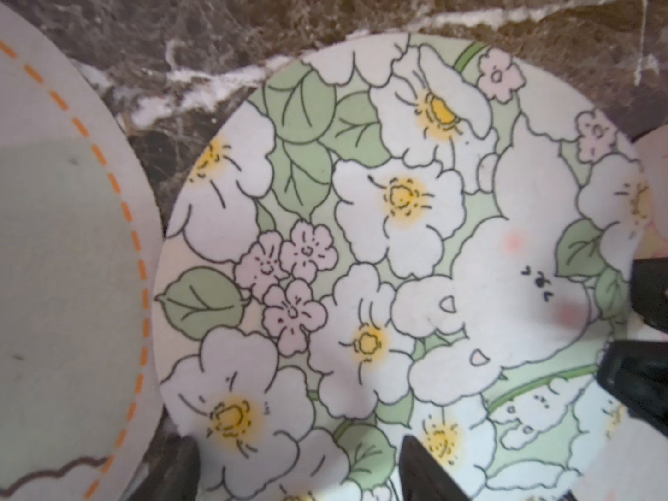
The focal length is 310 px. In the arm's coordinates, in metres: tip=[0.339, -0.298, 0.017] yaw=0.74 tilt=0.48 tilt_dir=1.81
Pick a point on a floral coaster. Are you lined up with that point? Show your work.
Floral coaster: pixel (391, 287)
Going straight down, the gripper lands at: (295, 438)
Offset right in the image ~ 0.033 m
Offset up in the image ~ 0.045 m
Image right, in the arm's axes = (cos(yaw), sin(yaw)) = (cos(0.74), sin(0.74)) = (0.738, 0.674)
Image up, in the arm's axes = (-sin(yaw), cos(yaw)) = (-0.674, 0.738)
Move = offset right * image right + offset up * image up = 0.033 * (0.738, 0.674) + 0.045 * (-0.674, 0.738) = (-0.006, 0.055) m
New position = tip + move = (0.339, -0.298) + (-0.006, 0.055) = (0.333, -0.243) m
Distance to move = sqrt((-0.006)**2 + 0.055**2) = 0.055 m
Lined up (within 0.02 m)? 0.055 >= 0.02, so no
